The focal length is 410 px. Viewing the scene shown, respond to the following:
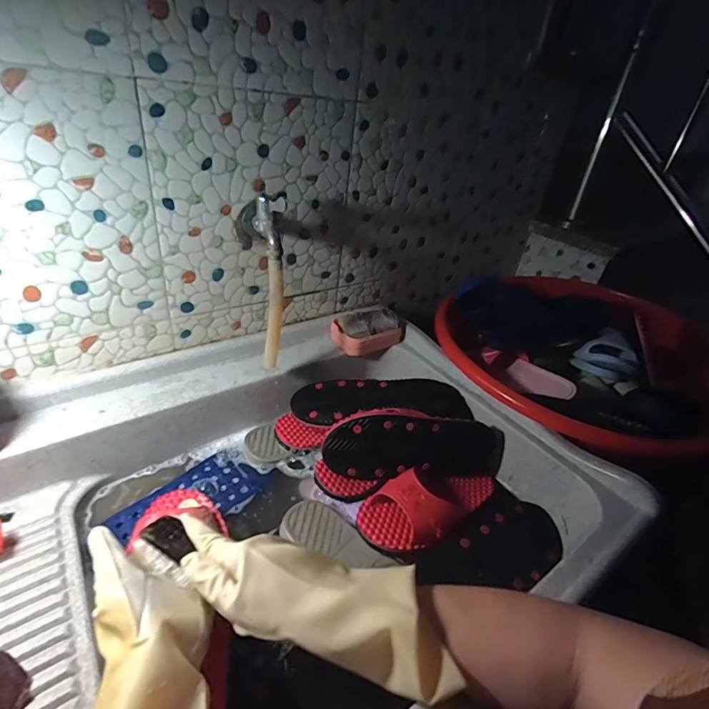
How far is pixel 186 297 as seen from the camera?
0.60 meters

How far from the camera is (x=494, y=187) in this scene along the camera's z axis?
0.89 meters

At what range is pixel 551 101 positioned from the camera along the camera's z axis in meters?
0.81

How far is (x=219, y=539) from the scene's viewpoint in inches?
14.96

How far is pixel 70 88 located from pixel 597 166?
94.2 cm

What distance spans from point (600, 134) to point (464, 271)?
422mm

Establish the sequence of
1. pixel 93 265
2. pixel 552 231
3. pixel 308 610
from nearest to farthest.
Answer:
pixel 308 610, pixel 93 265, pixel 552 231

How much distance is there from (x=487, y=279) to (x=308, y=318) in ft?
1.17

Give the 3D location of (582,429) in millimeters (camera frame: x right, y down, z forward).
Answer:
(325, 107, 581)

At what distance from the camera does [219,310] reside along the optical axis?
64.0 centimetres

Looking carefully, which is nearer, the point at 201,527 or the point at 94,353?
the point at 201,527

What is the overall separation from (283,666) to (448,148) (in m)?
0.80

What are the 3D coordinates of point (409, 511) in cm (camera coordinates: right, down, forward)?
(6.9, 19.5, 50.9)

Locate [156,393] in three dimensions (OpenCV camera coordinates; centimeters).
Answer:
(-28.5, 5.6, 58.8)

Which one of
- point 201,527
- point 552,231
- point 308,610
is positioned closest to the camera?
point 308,610

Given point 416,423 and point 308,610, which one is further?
point 416,423

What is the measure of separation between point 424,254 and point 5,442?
0.74m

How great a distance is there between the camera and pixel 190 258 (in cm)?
57.1

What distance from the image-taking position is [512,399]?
0.63 m

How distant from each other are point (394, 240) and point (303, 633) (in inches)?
25.44

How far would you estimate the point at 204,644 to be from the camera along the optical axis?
0.33m

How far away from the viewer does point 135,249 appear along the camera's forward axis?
0.52 metres

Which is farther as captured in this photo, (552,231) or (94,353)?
(552,231)
